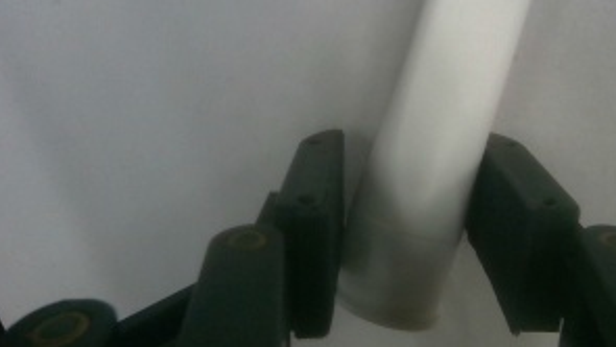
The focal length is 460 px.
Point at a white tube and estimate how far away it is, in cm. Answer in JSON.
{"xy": [412, 197], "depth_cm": 8.0}
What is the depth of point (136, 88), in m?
0.113
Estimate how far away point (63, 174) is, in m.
0.116
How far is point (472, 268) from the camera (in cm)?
11.7
